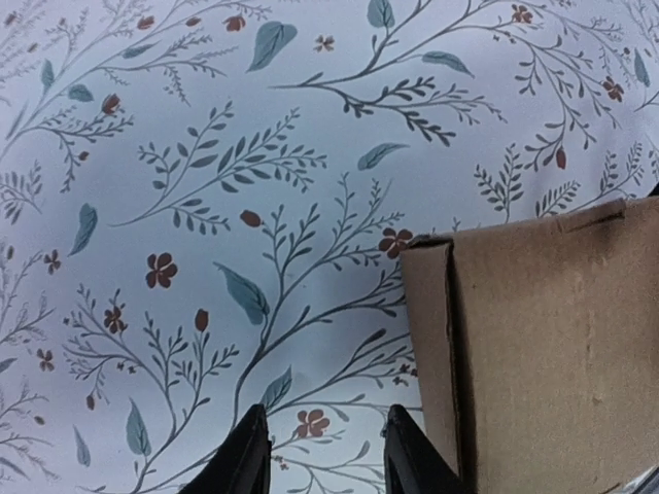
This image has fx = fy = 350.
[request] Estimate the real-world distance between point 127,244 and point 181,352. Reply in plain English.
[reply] Measured point to point, point 127,244 and point 181,352 are 5.6 cm apart.
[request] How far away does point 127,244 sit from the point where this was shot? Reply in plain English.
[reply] The camera sees point 127,244 at a depth of 14.6 cm.
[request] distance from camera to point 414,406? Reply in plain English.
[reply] Measured from the camera, point 414,406 is 14.2 cm away.
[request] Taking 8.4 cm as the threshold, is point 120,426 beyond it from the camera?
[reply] yes
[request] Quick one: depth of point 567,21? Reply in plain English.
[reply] The distance between the lens and point 567,21 is 15.9 cm.
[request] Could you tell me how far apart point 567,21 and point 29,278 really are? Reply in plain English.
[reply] Point 29,278 lies at a distance from point 567,21 of about 35.8 cm.
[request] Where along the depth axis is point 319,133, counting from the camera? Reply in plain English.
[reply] The range from the camera to point 319,133 is 15.1 cm.
